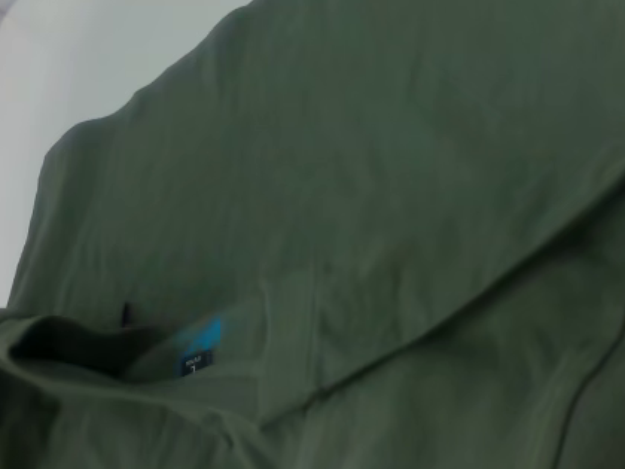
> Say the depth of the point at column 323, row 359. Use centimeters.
36.4 cm
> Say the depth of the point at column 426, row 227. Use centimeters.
35.5 cm
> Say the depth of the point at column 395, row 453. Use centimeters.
30.8 cm
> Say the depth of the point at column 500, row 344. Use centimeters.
29.8 cm
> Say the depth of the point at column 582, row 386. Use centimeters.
26.5 cm
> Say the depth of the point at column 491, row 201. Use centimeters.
33.1 cm
